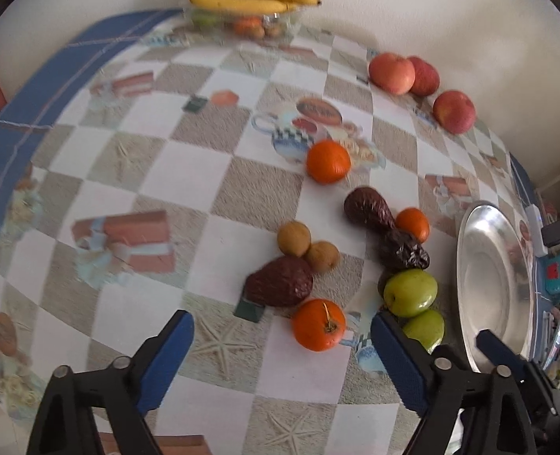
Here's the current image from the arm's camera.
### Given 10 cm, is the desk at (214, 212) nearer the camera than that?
no

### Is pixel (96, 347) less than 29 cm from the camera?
yes

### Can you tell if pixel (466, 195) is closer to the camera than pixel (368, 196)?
no

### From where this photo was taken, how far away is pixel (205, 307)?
15.5 cm

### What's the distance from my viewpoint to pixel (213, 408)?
12.9 cm

